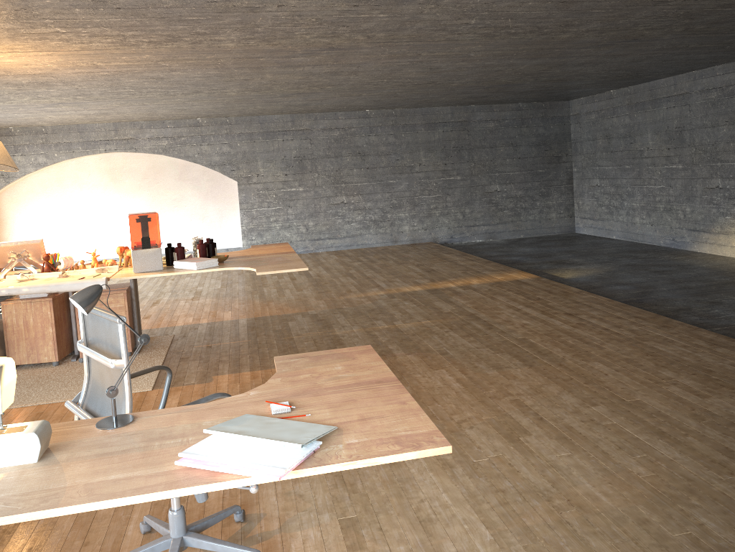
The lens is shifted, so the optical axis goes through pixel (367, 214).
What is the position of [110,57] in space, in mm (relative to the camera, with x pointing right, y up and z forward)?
(-2187, 1328, 5384)

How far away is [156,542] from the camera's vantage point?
7.57 ft

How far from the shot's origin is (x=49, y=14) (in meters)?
3.94

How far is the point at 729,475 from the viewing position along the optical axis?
2.74 m

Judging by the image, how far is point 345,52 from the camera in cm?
584

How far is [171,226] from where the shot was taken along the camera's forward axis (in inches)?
446

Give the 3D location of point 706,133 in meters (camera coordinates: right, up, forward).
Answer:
(4.75, 1.13, 8.88)

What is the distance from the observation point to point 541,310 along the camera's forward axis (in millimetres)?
5971

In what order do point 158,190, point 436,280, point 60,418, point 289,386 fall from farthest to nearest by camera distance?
point 158,190, point 436,280, point 60,418, point 289,386

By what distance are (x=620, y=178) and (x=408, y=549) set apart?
975 centimetres

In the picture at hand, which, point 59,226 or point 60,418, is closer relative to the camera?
point 60,418

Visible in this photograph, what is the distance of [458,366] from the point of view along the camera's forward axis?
4458mm

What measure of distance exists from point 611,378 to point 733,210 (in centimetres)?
572

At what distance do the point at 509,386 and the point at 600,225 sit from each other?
845 cm

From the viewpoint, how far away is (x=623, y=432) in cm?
323

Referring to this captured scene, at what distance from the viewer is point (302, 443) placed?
153 centimetres

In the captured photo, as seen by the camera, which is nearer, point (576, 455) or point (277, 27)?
point (576, 455)

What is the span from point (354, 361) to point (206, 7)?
2721mm

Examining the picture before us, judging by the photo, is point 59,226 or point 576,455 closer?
point 576,455

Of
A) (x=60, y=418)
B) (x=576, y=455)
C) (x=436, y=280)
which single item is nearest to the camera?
(x=576, y=455)

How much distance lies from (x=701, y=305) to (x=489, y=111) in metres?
6.69

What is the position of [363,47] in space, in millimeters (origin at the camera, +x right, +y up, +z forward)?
(-35, 1491, 5655)

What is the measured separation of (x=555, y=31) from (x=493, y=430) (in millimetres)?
3651
